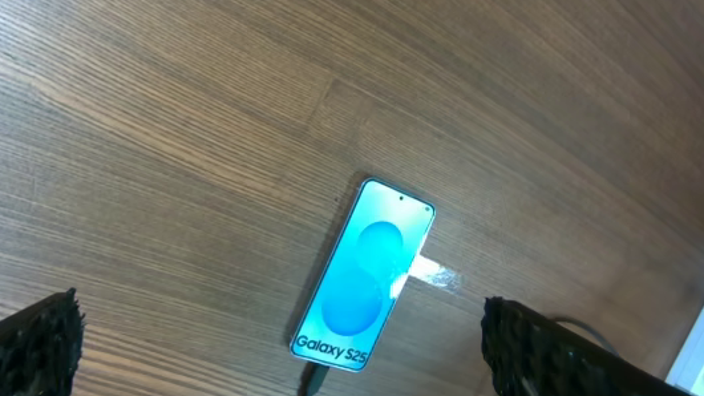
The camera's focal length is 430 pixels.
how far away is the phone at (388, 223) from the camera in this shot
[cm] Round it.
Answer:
Maybe 33 centimeters.
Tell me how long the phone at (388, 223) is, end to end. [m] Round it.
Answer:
It measures roughly 0.14 meters.
